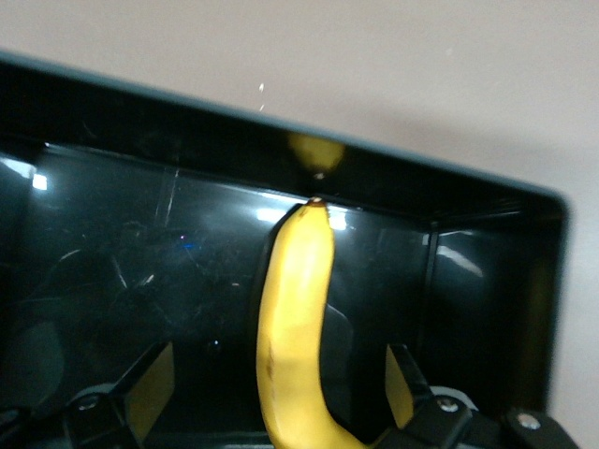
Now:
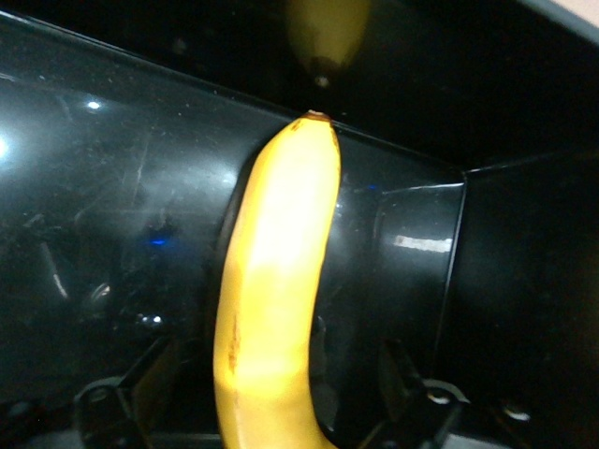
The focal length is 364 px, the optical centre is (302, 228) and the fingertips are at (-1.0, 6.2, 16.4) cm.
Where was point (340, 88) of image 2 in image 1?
[332, 179]
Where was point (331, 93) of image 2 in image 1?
[327, 181]
